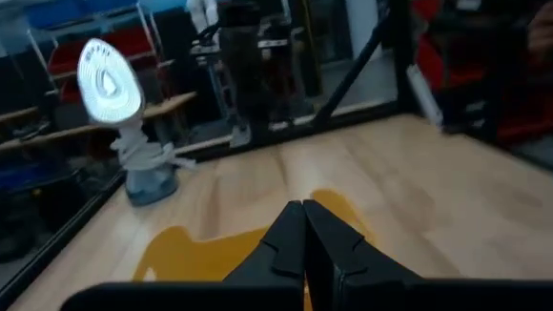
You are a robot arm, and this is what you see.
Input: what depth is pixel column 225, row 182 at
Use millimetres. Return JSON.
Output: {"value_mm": 614}
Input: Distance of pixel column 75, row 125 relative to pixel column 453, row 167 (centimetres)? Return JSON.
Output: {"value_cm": 310.8}
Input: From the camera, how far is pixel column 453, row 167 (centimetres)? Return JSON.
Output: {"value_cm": 47.3}
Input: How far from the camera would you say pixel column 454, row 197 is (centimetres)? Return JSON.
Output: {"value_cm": 39.9}
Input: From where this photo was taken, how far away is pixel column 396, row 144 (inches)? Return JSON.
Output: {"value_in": 23.6}
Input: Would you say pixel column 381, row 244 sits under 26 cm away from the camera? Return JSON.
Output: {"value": false}
